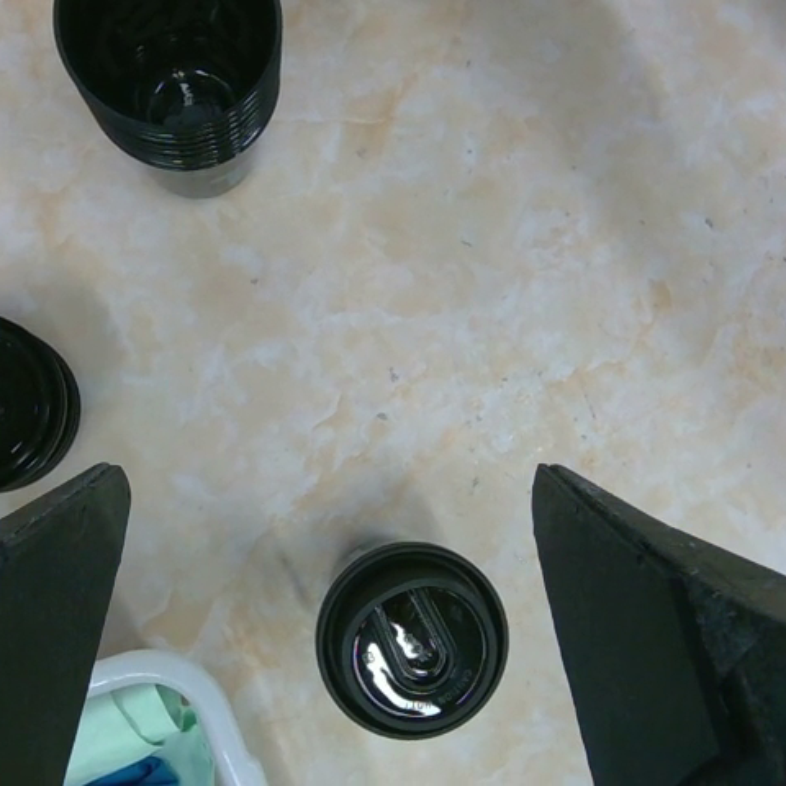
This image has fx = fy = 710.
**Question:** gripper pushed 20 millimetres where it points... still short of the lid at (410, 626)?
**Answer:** Yes.

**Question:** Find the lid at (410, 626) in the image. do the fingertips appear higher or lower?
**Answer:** Higher.

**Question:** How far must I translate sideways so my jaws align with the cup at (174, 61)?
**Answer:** Left 78 millimetres.

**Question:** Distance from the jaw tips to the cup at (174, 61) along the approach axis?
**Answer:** 275 millimetres.

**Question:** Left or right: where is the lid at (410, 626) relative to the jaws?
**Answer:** Right.

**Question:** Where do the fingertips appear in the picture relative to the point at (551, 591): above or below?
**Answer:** Above.

